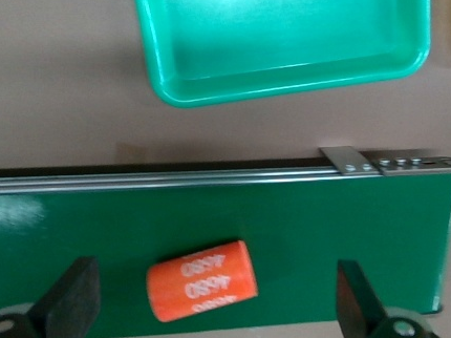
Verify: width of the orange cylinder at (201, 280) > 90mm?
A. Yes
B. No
B
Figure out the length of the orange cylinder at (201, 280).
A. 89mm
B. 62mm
A
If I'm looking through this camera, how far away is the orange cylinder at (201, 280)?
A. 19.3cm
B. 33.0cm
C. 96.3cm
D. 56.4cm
B
